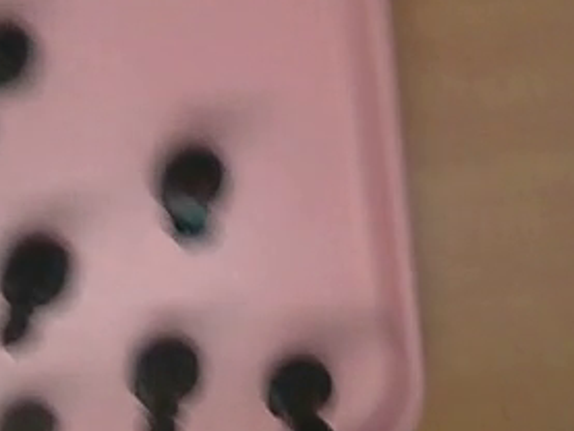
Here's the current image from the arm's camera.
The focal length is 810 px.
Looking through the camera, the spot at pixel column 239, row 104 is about 18.7 cm away.
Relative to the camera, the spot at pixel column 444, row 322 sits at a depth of 21.8 cm.
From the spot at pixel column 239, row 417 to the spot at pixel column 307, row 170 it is 7.3 cm.
